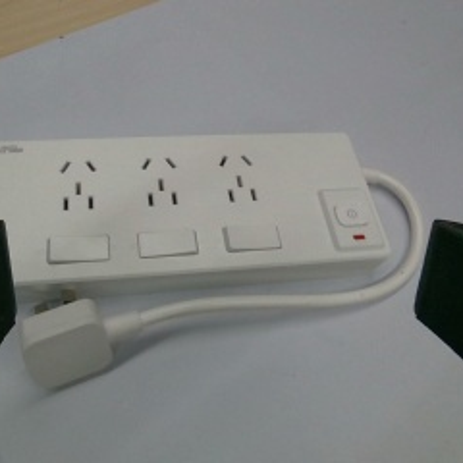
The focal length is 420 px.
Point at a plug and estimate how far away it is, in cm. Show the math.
Pixel: (72, 338)
Edges: (24, 359), (140, 317)
Size in pixels = sqrt((140 - 24)^2 + (359 - 317)^2) = 123 px
Physical size ≈ 5.2 cm
Depth = focal length * physical size / size in pixels = 420 * 5.2 / 123 = 17.8 cm
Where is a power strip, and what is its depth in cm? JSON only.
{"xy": [137, 215], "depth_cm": 21.8}
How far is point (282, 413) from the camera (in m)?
0.20
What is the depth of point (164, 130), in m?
0.28
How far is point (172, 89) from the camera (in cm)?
29.5
